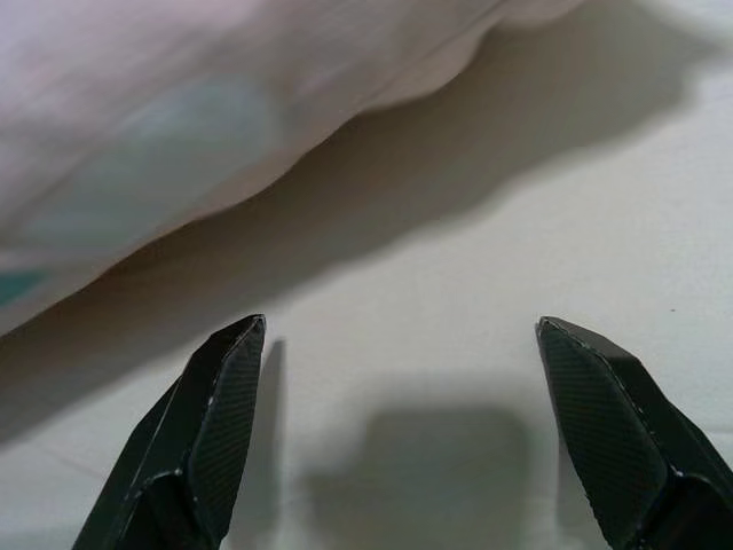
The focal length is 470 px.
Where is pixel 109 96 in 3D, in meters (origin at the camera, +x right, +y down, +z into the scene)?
(-0.043, -0.029, 0.077)

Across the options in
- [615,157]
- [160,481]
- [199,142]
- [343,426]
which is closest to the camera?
[160,481]

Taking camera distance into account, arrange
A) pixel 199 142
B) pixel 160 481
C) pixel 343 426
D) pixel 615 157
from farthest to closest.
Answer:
pixel 615 157 → pixel 343 426 → pixel 199 142 → pixel 160 481

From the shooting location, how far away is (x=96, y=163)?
0.270ft

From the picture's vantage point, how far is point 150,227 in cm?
9.9

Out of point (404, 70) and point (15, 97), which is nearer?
point (15, 97)

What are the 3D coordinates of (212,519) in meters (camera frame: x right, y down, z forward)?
(-0.024, 0.039, 0.073)

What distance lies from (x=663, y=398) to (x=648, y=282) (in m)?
0.057

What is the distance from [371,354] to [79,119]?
0.279 ft

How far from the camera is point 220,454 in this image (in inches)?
2.99

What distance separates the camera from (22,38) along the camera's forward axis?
0.073 meters

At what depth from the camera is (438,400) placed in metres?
0.119

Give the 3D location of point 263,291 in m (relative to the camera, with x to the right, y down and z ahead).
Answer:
(-0.032, 0.007, 0.143)

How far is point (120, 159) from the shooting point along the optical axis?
84 mm

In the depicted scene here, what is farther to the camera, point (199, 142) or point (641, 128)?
point (641, 128)

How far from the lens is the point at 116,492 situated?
0.063 metres

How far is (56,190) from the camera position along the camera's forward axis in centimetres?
8.2

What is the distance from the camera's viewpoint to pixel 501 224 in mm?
139

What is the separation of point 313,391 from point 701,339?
0.099 meters

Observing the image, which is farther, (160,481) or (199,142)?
(199,142)

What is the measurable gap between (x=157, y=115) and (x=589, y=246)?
11.3cm

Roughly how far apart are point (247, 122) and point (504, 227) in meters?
0.083

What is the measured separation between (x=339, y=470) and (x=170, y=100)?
93 millimetres
